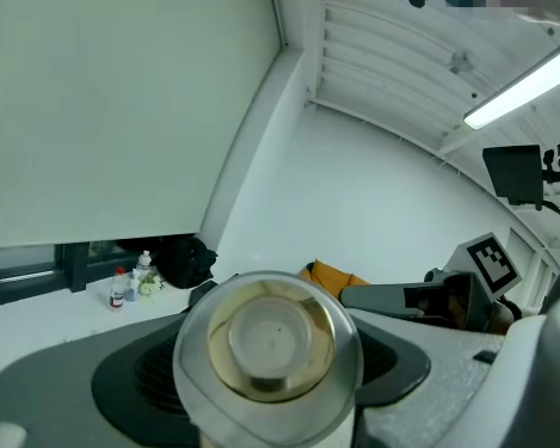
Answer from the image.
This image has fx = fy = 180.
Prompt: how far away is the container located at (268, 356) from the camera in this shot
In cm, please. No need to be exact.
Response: 7 centimetres

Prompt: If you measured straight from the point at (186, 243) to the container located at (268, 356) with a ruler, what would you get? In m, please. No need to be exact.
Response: 1.29 metres

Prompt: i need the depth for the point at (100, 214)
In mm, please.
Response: 561 millimetres

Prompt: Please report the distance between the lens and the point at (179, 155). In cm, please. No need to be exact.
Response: 90 centimetres

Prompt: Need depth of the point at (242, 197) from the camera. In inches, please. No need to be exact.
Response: 60 inches

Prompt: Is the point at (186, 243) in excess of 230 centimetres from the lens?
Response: No

